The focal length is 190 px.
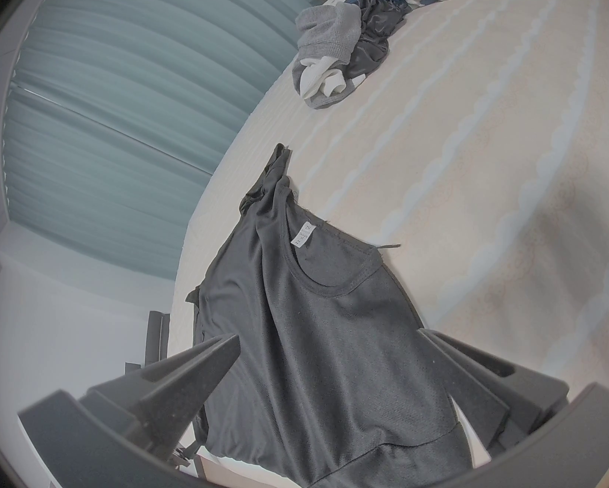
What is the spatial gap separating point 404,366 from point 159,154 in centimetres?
188.1

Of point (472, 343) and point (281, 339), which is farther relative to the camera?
point (281, 339)

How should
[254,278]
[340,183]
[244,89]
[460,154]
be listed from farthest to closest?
[244,89] → [254,278] → [340,183] → [460,154]

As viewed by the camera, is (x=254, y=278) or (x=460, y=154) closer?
(x=460, y=154)

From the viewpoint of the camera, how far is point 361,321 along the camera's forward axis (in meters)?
0.142

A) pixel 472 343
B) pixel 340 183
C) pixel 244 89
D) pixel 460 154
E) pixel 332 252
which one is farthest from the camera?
pixel 244 89

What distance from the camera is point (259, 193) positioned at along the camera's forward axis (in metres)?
0.356

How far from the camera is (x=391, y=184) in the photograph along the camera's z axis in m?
0.159

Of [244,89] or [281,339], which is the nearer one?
[281,339]

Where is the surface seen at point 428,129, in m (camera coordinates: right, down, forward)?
(0.115, -0.108, 0.140)

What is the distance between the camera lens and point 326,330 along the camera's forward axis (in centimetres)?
16.4

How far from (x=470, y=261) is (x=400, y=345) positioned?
7.3cm

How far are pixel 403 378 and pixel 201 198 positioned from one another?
143.6 centimetres

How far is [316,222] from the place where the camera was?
217 millimetres

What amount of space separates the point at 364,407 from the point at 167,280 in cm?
288.5

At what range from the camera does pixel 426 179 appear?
0.438ft

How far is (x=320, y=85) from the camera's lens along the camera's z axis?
0.859 ft

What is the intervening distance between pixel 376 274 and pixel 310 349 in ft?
0.314

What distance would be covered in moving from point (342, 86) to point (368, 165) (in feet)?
0.565

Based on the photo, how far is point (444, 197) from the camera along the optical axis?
4.71 inches

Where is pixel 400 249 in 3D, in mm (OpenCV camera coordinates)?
(75, 5, 138)

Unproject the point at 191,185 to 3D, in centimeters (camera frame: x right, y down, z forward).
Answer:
(-101.8, -51.2, 155.1)

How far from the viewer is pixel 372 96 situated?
0.214 metres
